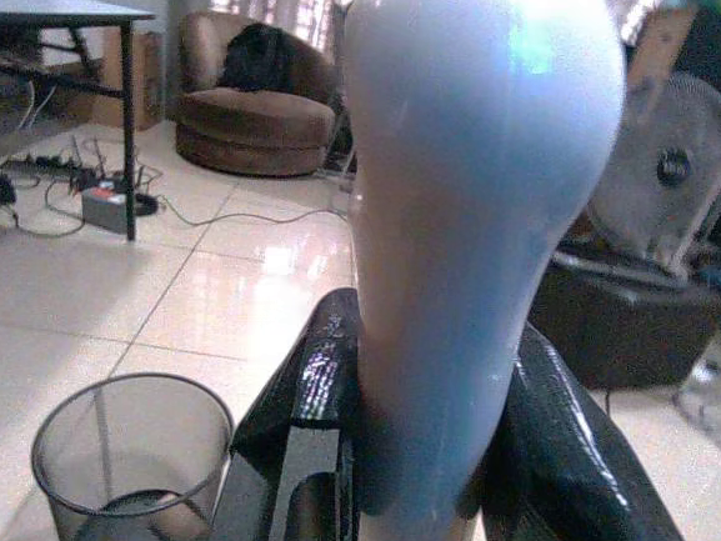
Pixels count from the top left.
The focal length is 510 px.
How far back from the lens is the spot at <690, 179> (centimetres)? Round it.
Depth: 120 cm.
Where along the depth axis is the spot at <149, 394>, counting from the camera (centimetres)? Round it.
The spot at <149, 394> sits about 72 cm away.
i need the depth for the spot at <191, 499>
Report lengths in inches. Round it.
Its depth is about 24 in.
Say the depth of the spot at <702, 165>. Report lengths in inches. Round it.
47 in.
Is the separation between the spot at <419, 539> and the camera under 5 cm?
no
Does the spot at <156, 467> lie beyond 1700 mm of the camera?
no
